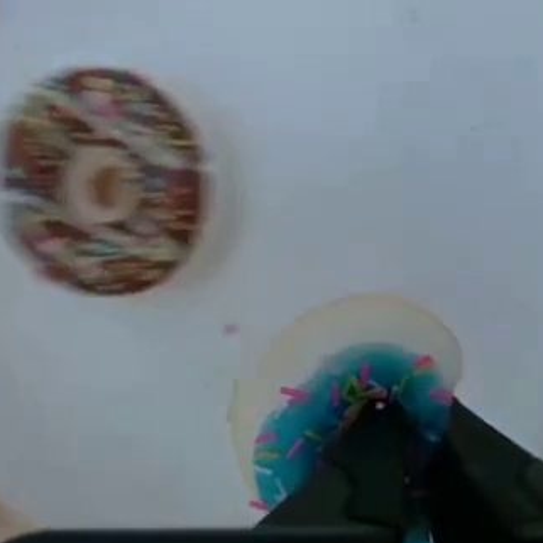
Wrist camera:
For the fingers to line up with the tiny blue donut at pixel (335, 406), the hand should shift 0.5 in to the left.
